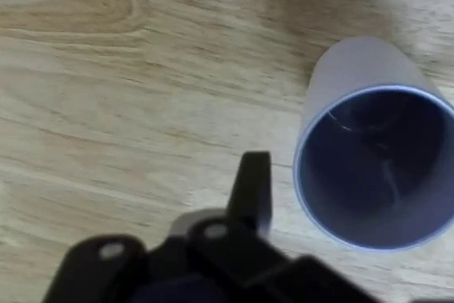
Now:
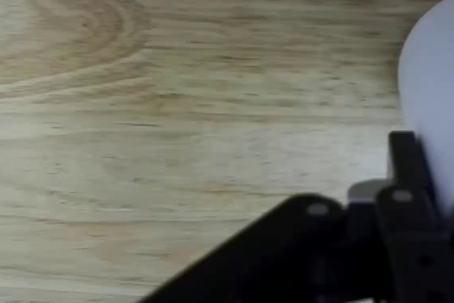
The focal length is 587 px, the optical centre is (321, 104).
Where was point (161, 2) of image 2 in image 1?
[162, 2]
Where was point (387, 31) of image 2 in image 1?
[310, 55]
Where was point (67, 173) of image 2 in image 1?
[69, 101]
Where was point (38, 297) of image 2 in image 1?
[28, 182]
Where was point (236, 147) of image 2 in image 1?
[193, 108]
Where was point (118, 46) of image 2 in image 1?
[125, 24]
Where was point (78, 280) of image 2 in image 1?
[60, 175]
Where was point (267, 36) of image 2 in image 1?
[230, 40]
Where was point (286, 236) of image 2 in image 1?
on the gripper
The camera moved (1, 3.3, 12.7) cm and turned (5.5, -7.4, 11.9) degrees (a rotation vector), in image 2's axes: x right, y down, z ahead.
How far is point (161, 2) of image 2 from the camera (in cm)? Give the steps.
Match in image 1: (162, 2)
Lens distortion: small
Without the rotation = (162, 2) rotated by (-5.5, 7.4, -11.9) degrees = (231, 87)
Shift in y = 87 - 2 = 85 px
Pixels from centre = 87 - 104 = -17 px
Depth = (focal length * move down - pixels from centre * move ahead) / shift = (587 * 3.3 - (-17) * 12.7) / 85 = (1937.1 - (-215.9)) / 85 = 2153 / 85 = 25.3 cm
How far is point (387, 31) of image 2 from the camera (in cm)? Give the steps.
Match in image 1: (310, 55)
Lens distortion: small
Without the rotation = (310, 55) rotated by (-5.5, 7.4, -11.9) degrees = (381, 106)
Shift in y = 106 - 31 = 75 px
Pixels from centre = 106 - 104 = 2 px
Depth = (focal length * move down - pixels from centre * move ahead) / shift = (587 * 3.3 - 2 * 12.7) / 75 = (1937.1 - 25.4) / 75 = 1911.7 / 75 = 25.5 cm
